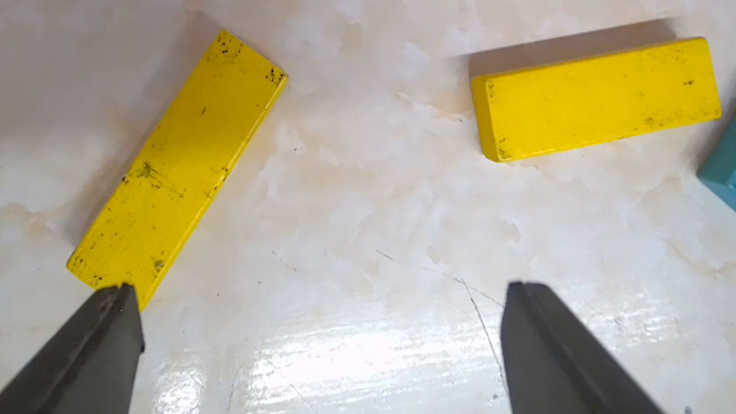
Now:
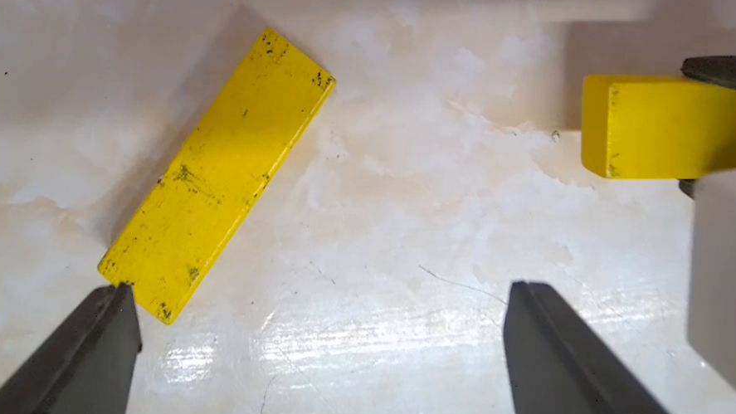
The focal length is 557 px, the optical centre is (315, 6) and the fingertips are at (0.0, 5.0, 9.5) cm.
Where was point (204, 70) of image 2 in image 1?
[165, 74]
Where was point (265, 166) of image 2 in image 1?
[224, 160]
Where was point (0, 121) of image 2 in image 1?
out of view
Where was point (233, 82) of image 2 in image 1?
[191, 82]
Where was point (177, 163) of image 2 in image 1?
[141, 161]
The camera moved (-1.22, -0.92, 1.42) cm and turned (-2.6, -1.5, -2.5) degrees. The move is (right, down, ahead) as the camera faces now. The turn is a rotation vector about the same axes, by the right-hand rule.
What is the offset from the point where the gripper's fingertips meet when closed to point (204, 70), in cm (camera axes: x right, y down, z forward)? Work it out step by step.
Match in image 1: (165, 74)
Lens distortion: small
Without the rotation = (165, 74) rotated by (2.6, 1.5, 2.5) degrees = (179, 42)
Shift in y = 42 - 70 = -28 px
Pixels from centre = 42 - 6 = 36 px
Depth = (focal length * move down - pixels from centre * move ahead) / shift = (557 * (-0.92) - 36 * 1.42) / (-28) = (-512.44 - 51.12) / (-28) = -563.56 / (-28) = 20.1 cm
Right of the camera = (x - centre x) * depth / focal length = (204 - 315) * 20.1 / 557 = -4.0 cm
Down from the camera = (y - centre y) * depth / focal length = (70 - 6) * 20.1 / 557 = 2.3 cm
Offset = (right, down, depth) - fingertips = (-4.0, 2.3, 20.1) - (0.0, 5.0, 9.5) = (-4.0, -2.7, 10.6) cm
Would the fingertips close on that exact spot? no
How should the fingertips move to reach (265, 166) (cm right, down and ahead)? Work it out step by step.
Match in image 1: (224, 160)
Lens distortion: small
Without the rotation = (224, 160) rotated by (2.6, 1.5, 2.5) degrees = (234, 129)
Shift in y = 129 - 166 = -37 px
Pixels from centre = 129 - 6 = 123 px
Depth = (focal length * move down - pixels from centre * move ahead) / shift = (557 * (-0.92) - 123 * 1.42) / (-37) = (-512.44 - 174.66) / (-37) = -687.1 / (-37) = 18.6 cm
Right of the camera: about -1.7 cm
Down from the camera: about 5.0 cm
Offset = (right, down, depth) - fingertips = (-1.7, 5.0, 18.6) - (0.0, 5.0, 9.5) = (-1.7, 0.0, 9.1) cm
Would the fingertips close on that exact spot? no
